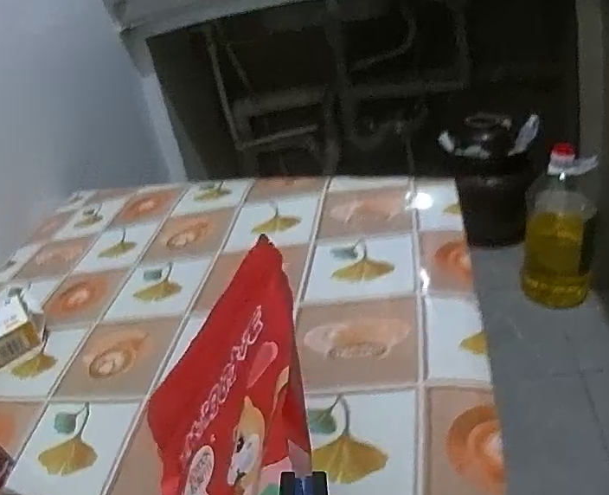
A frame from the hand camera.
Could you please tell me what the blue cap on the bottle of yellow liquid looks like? The cap on that bottle is actually red, not blue.
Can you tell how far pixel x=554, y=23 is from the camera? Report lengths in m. 1.284 metres
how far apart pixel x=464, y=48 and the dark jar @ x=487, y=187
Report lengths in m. 0.417 metres
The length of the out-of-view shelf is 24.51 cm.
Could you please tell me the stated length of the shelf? 24.51 cm
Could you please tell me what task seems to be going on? Handling a red bag over a table
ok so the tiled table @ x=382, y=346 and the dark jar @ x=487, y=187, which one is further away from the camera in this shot The dark jar
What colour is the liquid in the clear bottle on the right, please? Yellow
